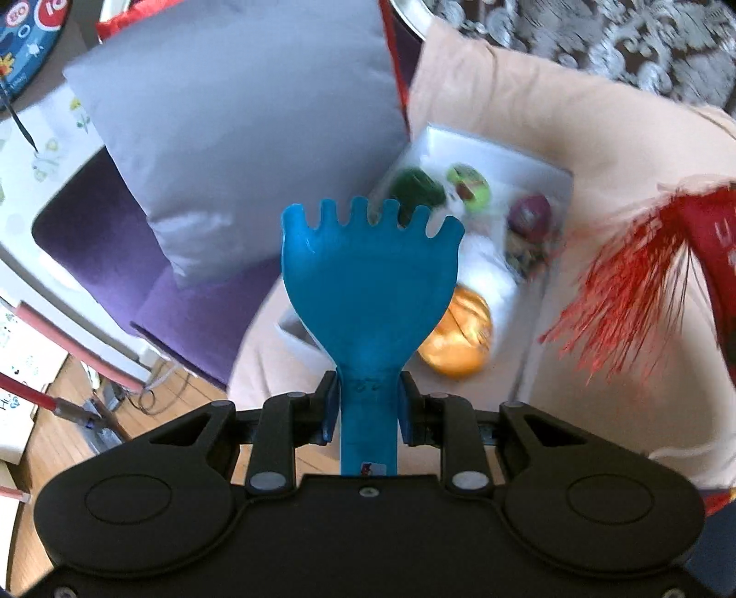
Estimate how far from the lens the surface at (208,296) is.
approximately 42.2 centimetres
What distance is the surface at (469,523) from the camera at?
approximately 4.8 centimetres
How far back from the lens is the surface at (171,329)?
approximately 41.4 centimetres
